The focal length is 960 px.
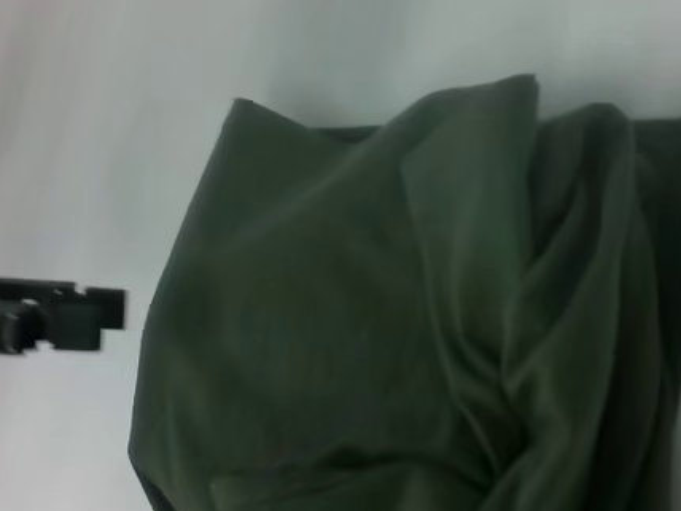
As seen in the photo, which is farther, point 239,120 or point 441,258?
point 239,120

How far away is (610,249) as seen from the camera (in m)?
0.284

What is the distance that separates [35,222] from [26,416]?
5.32 inches

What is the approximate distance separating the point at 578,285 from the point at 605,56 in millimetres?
118

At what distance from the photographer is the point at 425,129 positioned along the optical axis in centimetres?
35.9

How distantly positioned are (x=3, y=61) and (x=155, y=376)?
1.485 feet

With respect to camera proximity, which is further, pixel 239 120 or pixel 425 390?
pixel 239 120

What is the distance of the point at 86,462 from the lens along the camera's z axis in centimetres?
54.6

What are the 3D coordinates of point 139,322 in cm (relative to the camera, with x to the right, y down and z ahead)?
(-11.3, 3.8, 54.3)

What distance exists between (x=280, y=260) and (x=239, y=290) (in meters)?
0.024

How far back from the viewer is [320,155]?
42.6 cm

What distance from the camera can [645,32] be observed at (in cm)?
35.2

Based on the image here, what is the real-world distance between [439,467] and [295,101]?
238 mm

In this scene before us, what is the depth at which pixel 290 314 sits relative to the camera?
37.0 centimetres

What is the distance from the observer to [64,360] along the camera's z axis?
59.1 cm

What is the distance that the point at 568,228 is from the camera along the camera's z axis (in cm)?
29.0

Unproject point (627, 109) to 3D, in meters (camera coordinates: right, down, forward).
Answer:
(0.104, -0.053, 0.349)

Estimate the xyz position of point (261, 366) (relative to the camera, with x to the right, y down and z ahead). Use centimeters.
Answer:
(-3.0, 4.3, 37.3)

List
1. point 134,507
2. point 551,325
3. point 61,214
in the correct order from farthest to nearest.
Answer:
point 61,214, point 134,507, point 551,325

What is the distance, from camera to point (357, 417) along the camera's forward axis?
337mm

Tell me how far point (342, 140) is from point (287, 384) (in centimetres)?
12.7

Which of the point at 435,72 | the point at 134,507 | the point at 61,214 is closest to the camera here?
the point at 435,72

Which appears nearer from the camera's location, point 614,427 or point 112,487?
point 614,427
